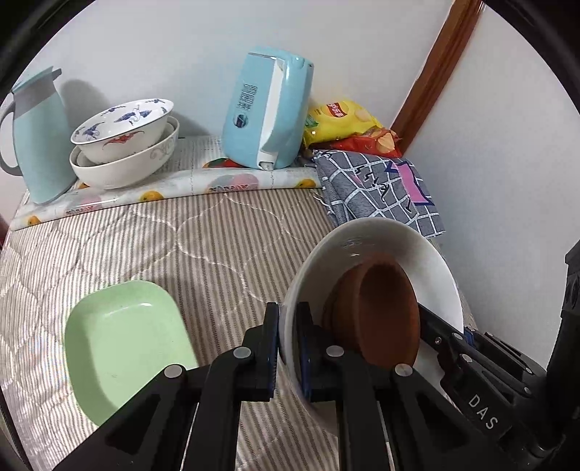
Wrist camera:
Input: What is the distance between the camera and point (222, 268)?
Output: Approximately 0.255 m.
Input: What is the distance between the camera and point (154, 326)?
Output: Approximately 0.178 m.
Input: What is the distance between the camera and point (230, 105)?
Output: Approximately 0.319 m.
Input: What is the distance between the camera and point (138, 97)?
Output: Approximately 0.291 m.
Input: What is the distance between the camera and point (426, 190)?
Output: Approximately 0.426 m.
